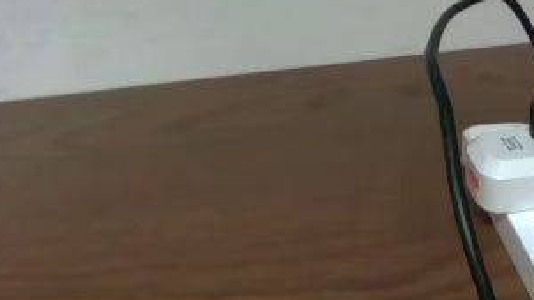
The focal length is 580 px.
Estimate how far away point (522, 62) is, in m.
0.579
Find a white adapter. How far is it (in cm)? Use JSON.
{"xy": [526, 172], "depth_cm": 32.8}
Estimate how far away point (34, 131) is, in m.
0.554
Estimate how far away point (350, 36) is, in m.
0.603
